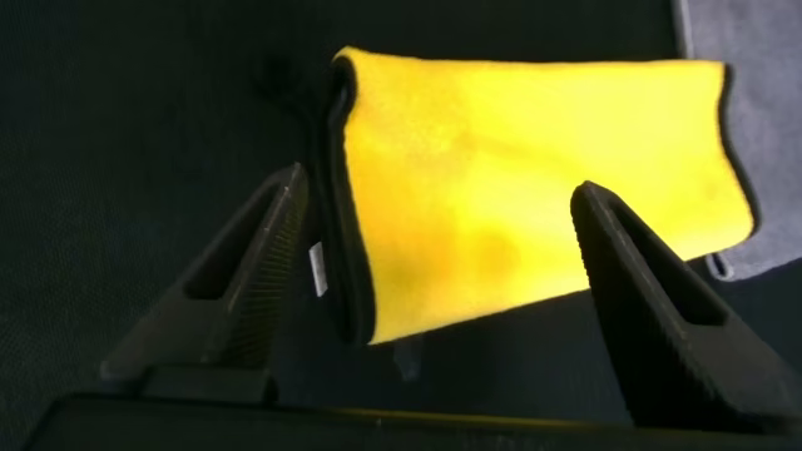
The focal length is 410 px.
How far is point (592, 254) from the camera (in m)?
0.110
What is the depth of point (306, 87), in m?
0.209
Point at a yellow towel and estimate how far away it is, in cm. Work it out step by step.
Position in the image: (539, 188)
Edges: (509, 63), (554, 296)
Size in pixels = √((554 − 509)² + (296 − 63)²) = 237 px
Physical size ≈ 13.5 cm
Distance = focal length × physical size / size in pixels = 410 × 13.5 / 237 = 23.4 cm
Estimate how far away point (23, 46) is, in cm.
16.9
